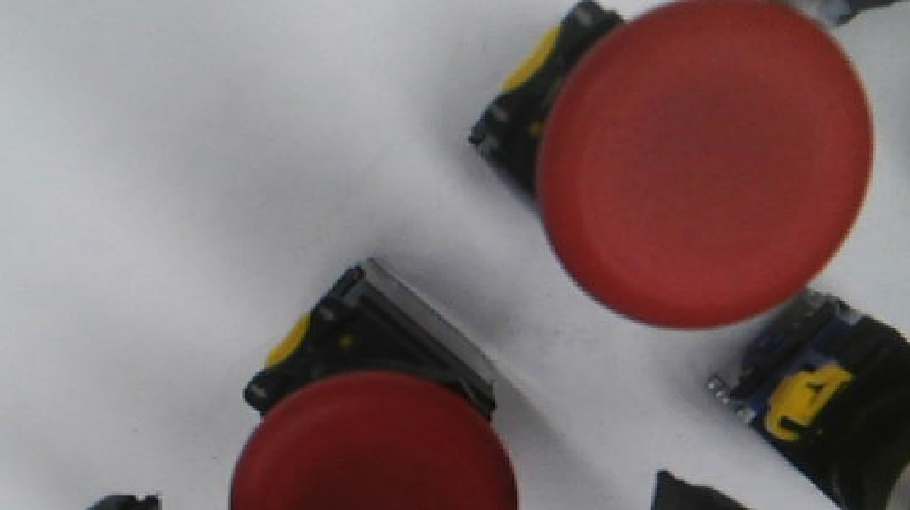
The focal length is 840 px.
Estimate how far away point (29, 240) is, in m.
0.174
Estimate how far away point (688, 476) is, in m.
0.192
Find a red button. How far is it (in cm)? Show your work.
Pixel: (703, 165)
Edges: (542, 208), (867, 115)
Apparent span = √((867 - 542)² + (208 - 115)²) = 338 px
Real span ≈ 3.8 cm
Depth = focal length · real span / apparent span = 840 · 3.8 / 338 = 9.4 cm
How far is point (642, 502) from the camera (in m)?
0.194
